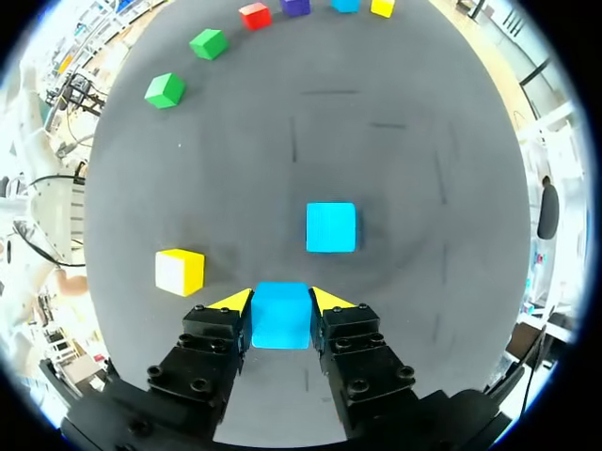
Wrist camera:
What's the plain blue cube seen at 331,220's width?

3.0 centimeters

